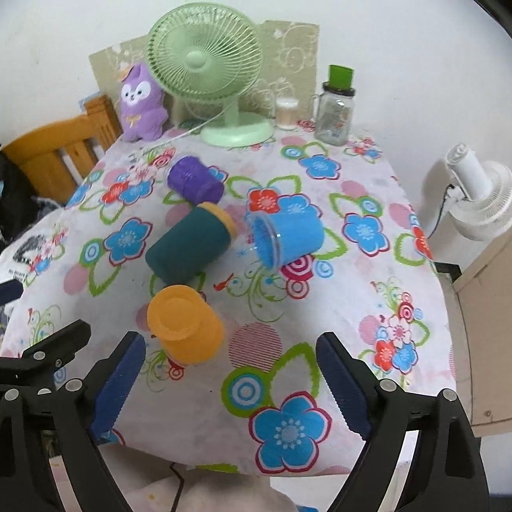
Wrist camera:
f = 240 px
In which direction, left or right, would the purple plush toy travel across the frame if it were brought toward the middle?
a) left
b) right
b) right

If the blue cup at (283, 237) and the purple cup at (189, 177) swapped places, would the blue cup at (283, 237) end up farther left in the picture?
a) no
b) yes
b) yes

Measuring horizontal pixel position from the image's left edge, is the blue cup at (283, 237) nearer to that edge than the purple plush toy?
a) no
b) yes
a) no

